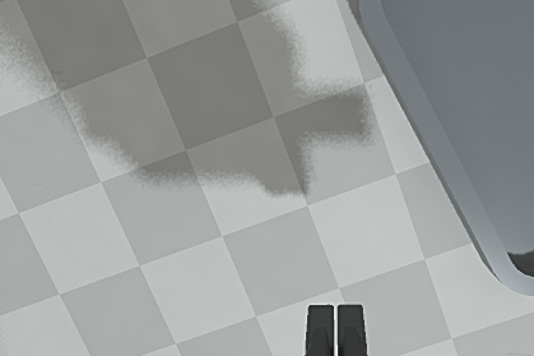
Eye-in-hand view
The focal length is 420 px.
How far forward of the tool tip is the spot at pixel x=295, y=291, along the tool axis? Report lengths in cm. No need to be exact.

roughly 5 centimetres

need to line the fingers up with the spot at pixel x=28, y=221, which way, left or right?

left

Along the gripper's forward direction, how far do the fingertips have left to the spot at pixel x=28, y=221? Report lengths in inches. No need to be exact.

roughly 2 inches

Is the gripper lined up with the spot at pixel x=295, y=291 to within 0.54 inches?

no

